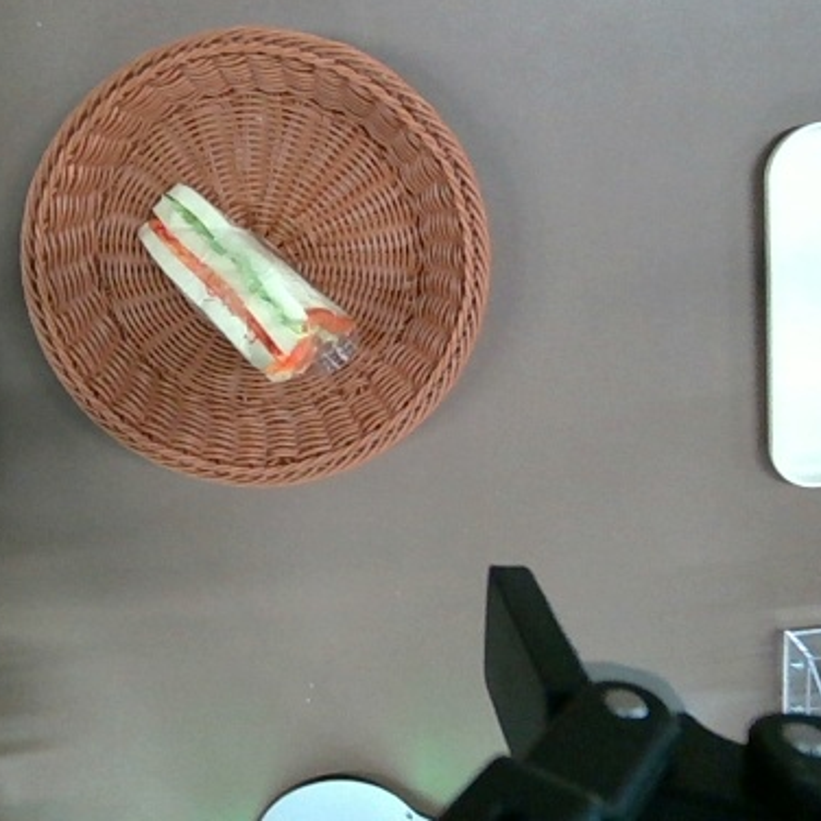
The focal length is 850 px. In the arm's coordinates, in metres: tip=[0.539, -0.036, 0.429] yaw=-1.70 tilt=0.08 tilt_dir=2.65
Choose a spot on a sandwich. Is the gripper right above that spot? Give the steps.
Sandwich: at (245, 289)
Going straight down, the gripper lands at: (301, 240)
Error right in the image: about -0.030 m
Error up in the image: about -0.015 m
Image right, in the arm's axes = (cos(yaw), sin(yaw)) = (cos(-1.70), sin(-1.70)) = (-0.129, -0.992)
Image up, in the arm's axes = (-sin(yaw), cos(yaw)) = (0.992, -0.129)
Move = error right * image right + error up * image up = -0.030 * (-0.129, -0.992) + (-0.015) * (0.992, -0.129) = (-0.011, 0.032) m
Target = tip + move = (0.539, -0.036) + (-0.011, 0.032) = (0.528, -0.004) m
Distance to move = sqrt((-0.011)^2 + 0.032^2) = 0.034 m
Lined up (within 0.02 m)? 0.034 >= 0.02, so no
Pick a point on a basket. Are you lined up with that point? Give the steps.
Basket: at (398, 164)
Going straight down, the gripper lands at: (301, 240)
Error right in the image: about 0.063 m
Error up in the image: about 0.050 m
Image right, in the arm's axes = (cos(yaw), sin(yaw)) = (cos(-1.70), sin(-1.70)) = (-0.129, -0.992)
Image up, in the arm's axes = (-sin(yaw), cos(yaw)) = (0.992, -0.129)
Move = error right * image right + error up * image up = 0.063 * (-0.129, -0.992) + 0.050 * (0.992, -0.129) = (0.041, -0.069) m
Target = tip + move = (0.539, -0.036) + (0.041, -0.069) = (0.580, -0.105) m
Distance to move = sqrt(0.041^2 + (-0.069)^2) = 0.080 m
Lined up (within 0.02 m)? 0.080 >= 0.02, so no
